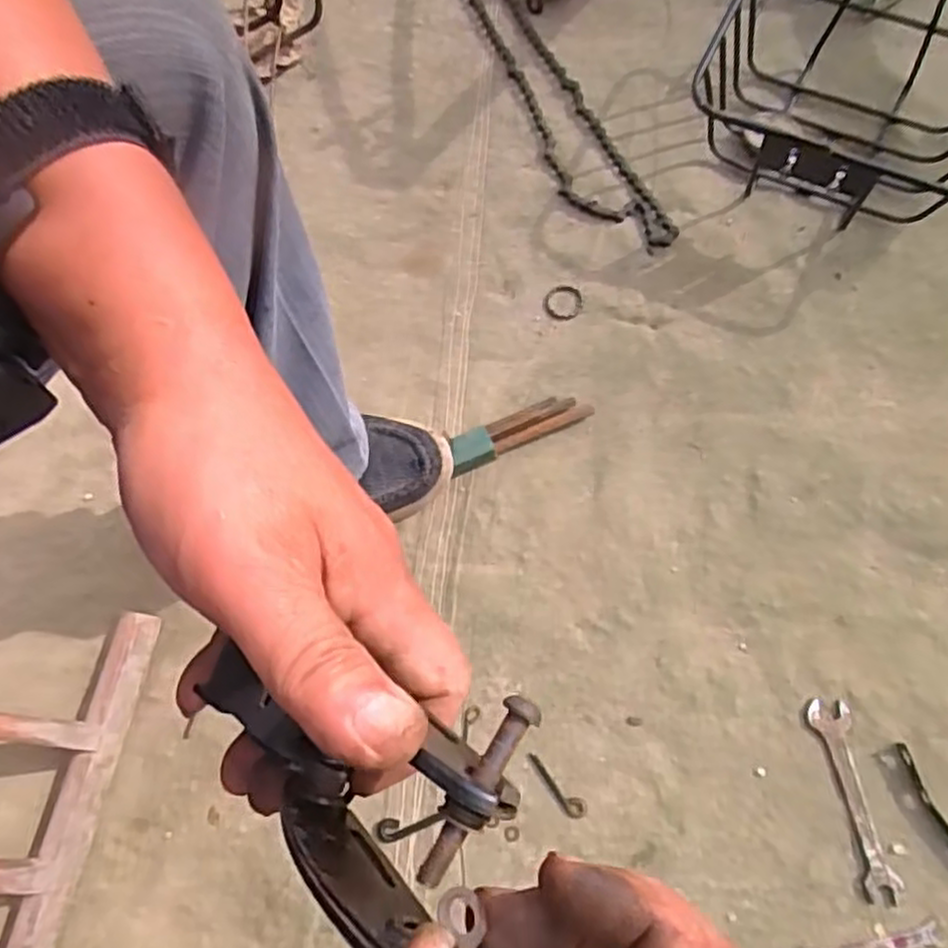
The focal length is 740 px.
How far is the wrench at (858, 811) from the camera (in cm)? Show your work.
Edge pixels: (820, 700), (893, 907)
Actual size parallel to the image plane ≈ 17.5 cm
Size in pixels = √((893 − 820)² + (907 − 700)²) = 219 px
Depth = focal length × actual size ÷ size in pixels = 740 × 17.5 ÷ 219 = 59.1 cm
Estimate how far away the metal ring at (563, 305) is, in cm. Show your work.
Edge pixels: (542, 302), (584, 302)
Actual size parallel to the image plane ≈ 4.1 cm
Size in pixels = 584 − 542 = 42 px
Depth = focal length × actual size ÷ size in pixels = 740 × 4.1 ÷ 42 = 72.2 cm
